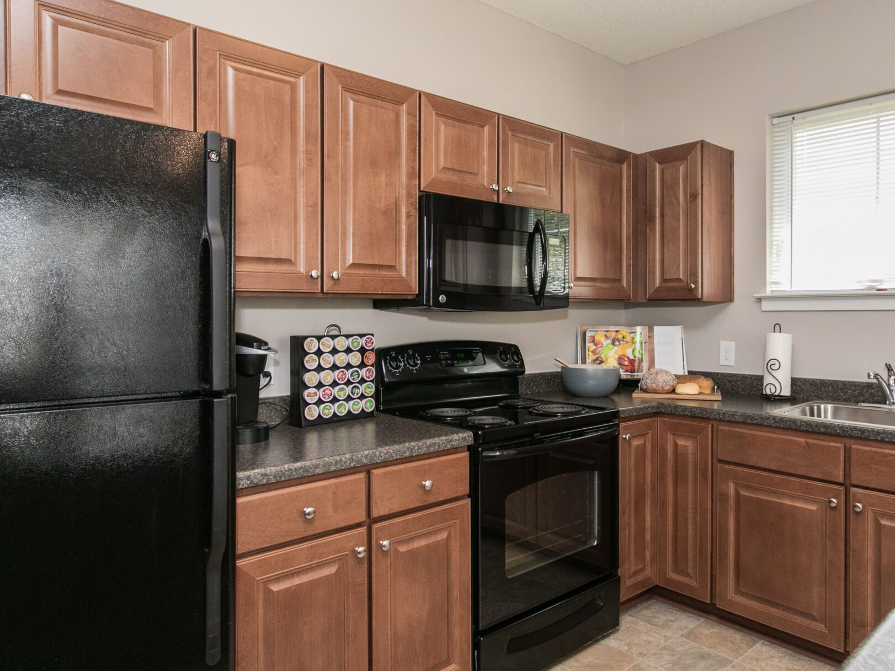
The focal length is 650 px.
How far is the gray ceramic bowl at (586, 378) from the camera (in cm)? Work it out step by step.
Edge pixels: (561, 380), (619, 380)
Real size ≈ 26.6 cm
Size in pixels = 619 − 561 = 58 px
Distance = focal length × real size ÷ size in pixels = 650 × 26.6 ÷ 58 = 298.1 cm
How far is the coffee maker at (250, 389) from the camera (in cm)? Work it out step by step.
Edge pixels: (254, 335), (250, 443)
Real size ≈ 32.0 cm
Size in pixels = √((254 − 250)² + (443 − 335)²) = 108 px
Distance = focal length × real size ÷ size in pixels = 650 × 32.0 ÷ 108 = 192.6 cm
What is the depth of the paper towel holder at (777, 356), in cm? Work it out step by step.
Edge pixels: (778, 323), (777, 397)
Real size ≈ 34.0 cm
Size in pixels = √((778 − 777)² + (397 − 323)²) = 74 px
Distance = focal length × real size ÷ size in pixels = 650 × 34.0 ÷ 74 = 298.6 cm
